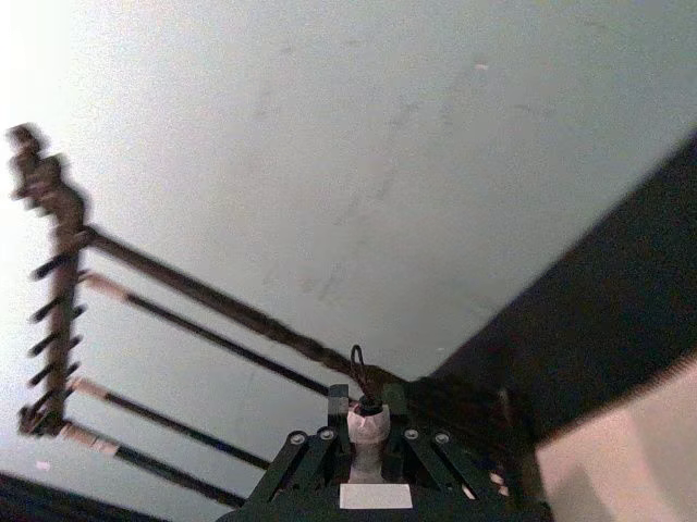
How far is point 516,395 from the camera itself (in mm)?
330

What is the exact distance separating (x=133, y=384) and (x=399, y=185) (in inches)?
20.11

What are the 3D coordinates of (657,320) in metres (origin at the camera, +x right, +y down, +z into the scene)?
(0.190, 0.036, 0.259)

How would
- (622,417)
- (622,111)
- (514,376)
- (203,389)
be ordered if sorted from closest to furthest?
(622,417) → (622,111) → (514,376) → (203,389)

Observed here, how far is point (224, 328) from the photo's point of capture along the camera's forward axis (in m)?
0.521

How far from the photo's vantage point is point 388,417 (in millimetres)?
144

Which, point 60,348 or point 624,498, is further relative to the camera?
point 60,348

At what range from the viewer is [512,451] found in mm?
286

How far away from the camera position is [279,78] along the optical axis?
0.331m

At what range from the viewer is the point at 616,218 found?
1.088ft

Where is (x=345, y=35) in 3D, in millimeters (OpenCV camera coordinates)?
(0, -162, 305)

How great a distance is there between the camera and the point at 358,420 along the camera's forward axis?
0.466 ft

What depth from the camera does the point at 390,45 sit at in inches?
12.00

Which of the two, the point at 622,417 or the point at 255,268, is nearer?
the point at 622,417

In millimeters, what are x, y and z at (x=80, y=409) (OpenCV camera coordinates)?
(-441, 246, 704)

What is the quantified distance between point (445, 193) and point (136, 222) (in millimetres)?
311

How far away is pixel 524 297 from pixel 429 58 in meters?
0.229

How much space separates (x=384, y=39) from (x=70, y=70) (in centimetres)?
26.1

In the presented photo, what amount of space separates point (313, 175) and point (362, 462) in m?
0.276

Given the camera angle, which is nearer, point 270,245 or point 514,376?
point 514,376

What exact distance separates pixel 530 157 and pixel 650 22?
10.8 cm

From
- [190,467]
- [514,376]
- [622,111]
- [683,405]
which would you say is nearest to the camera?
[683,405]

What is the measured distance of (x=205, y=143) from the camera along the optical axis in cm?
37.3
